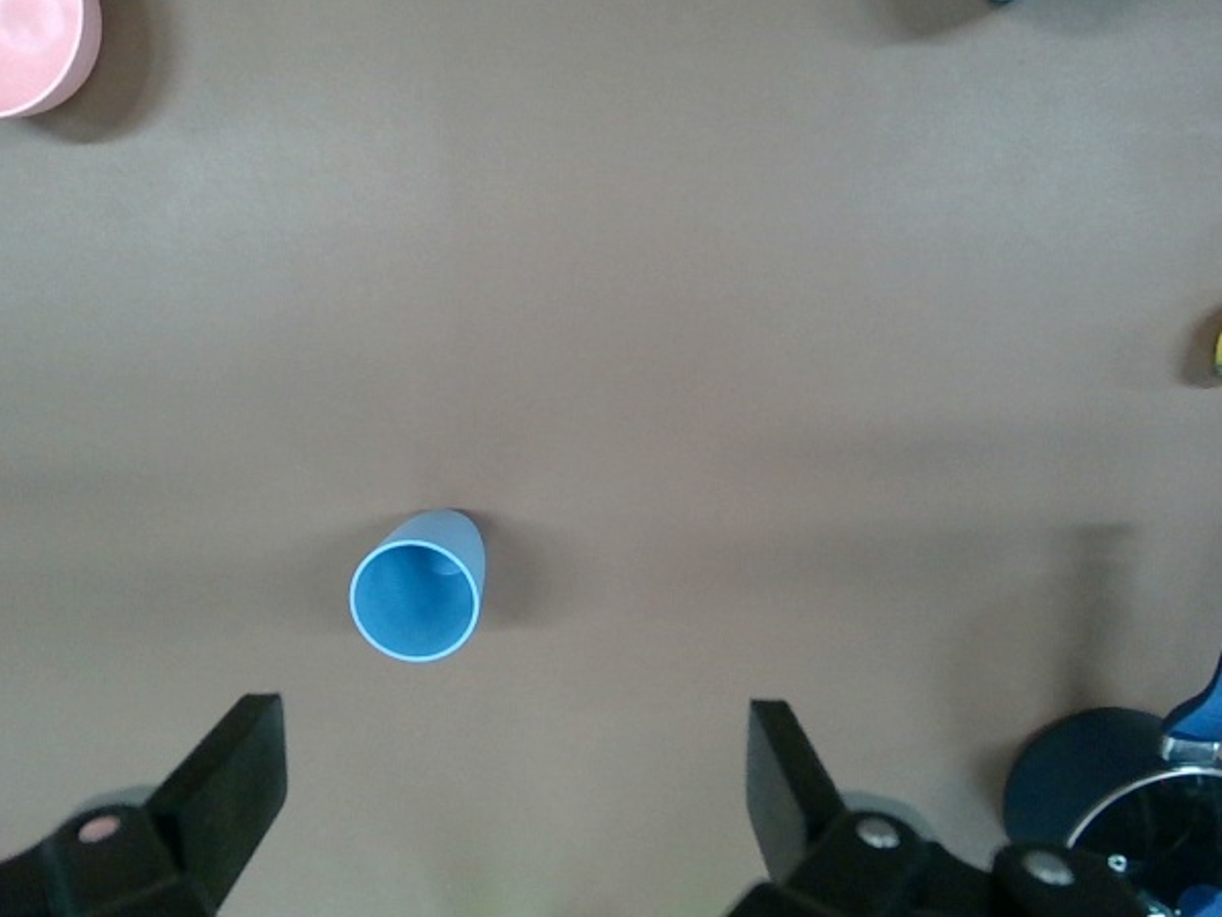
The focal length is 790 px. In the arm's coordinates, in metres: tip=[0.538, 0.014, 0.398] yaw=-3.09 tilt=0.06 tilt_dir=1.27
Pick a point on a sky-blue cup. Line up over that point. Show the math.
Sky-blue cup: pixel (418, 585)
Where the gripper would land: (566, 416)
Offset right in the picture ≈ -0.104 m
Offset up in the picture ≈ -0.113 m
Picture right, in the arm's axes = (cos(yaw), sin(yaw)) = (cos(-3.09), sin(-3.09)) = (-0.999, -0.052)
Picture up, in the arm's axes = (-sin(yaw), cos(yaw)) = (0.052, -0.999)
Move = offset right × picture right + offset up × picture up = -0.104 × (-0.999, -0.052) + (-0.113) × (0.052, -0.999) = (0.098, 0.118) m
New position = tip + move = (0.538, 0.014) + (0.098, 0.118) = (0.636, 0.132) m
Distance to move = √(0.098² + 0.118²) = 0.153 m
Lined up to begin with (within 0.02 m)? 0.153 ≥ 0.02, so no
